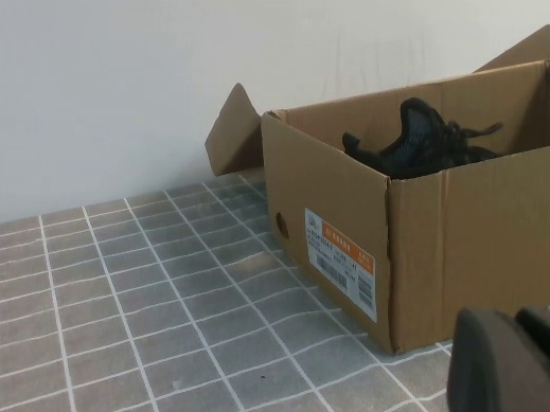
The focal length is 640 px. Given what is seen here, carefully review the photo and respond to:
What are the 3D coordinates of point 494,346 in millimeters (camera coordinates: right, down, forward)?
(31, 20, 92)

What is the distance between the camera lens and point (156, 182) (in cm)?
76.6

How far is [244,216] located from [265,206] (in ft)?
0.106

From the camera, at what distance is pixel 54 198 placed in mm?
723

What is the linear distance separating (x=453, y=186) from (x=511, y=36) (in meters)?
0.595

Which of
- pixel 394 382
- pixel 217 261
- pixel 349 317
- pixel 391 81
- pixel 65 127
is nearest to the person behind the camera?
pixel 394 382

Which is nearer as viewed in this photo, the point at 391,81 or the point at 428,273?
the point at 428,273

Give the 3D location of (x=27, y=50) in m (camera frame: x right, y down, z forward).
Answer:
(-0.252, -0.158, 0.656)

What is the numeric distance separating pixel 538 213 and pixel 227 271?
0.260 m

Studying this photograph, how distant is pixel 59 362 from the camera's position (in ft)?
1.490

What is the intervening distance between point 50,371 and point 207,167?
38.2cm

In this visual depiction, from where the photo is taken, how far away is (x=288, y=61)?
78.1cm

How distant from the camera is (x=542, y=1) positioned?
35.38 inches

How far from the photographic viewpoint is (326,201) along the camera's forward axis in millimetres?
468

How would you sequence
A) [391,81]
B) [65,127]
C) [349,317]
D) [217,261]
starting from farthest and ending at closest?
[391,81], [65,127], [217,261], [349,317]

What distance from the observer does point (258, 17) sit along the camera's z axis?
745mm

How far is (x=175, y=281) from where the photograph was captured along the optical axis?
0.556m

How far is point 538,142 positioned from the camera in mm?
665

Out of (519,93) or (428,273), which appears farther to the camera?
(519,93)

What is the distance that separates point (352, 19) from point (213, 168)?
0.251 meters

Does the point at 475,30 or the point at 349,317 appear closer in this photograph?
the point at 349,317

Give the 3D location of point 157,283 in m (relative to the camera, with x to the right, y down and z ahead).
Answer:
(-0.102, 0.067, 0.554)

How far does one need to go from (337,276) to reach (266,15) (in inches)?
15.27
